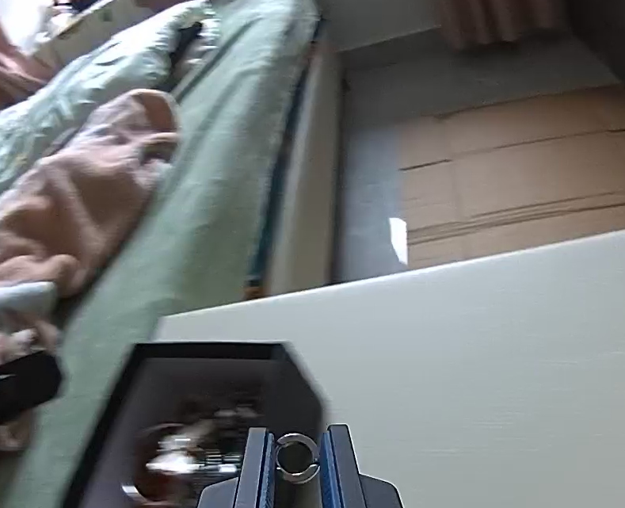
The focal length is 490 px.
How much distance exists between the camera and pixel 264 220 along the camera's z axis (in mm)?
666

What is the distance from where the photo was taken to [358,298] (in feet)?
1.018

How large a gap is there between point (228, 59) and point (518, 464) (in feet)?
2.780

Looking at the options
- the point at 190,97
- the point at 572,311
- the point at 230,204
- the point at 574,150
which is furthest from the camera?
the point at 574,150

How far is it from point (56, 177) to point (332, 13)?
1.324 metres

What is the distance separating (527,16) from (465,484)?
5.216 feet

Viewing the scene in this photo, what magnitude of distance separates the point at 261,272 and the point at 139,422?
367 millimetres

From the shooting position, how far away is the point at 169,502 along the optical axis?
21.5cm

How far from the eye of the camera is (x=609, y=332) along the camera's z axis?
0.222m

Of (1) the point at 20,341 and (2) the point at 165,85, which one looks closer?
(1) the point at 20,341

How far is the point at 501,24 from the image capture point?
1.350m

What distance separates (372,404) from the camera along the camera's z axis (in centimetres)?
25.1

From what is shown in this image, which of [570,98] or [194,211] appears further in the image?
[570,98]

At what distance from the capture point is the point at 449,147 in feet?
3.831

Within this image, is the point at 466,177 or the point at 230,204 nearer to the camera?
the point at 230,204

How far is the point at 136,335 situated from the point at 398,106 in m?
1.221

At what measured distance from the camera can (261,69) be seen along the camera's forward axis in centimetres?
79.1

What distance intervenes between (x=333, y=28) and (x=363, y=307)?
1513 millimetres

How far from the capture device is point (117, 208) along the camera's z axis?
0.494 metres

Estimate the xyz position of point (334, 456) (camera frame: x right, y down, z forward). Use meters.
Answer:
(0.005, 0.044, 0.101)

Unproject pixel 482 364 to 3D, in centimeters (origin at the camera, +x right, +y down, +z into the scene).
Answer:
(9.0, 5.6, 24.2)

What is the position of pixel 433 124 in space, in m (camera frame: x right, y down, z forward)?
(0.327, -0.358, 1.271)

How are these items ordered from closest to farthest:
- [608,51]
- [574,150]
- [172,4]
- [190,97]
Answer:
[190,97] → [574,150] → [608,51] → [172,4]
